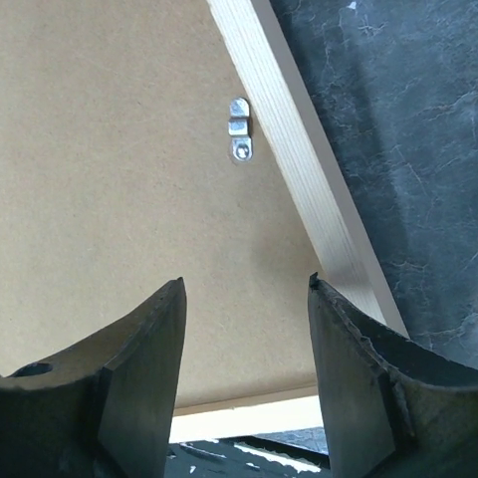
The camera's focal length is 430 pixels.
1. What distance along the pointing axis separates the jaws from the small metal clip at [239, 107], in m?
roughly 0.074 metres
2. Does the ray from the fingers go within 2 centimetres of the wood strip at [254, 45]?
nope
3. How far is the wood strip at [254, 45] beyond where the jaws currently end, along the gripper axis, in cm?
roughly 7.7 centimetres
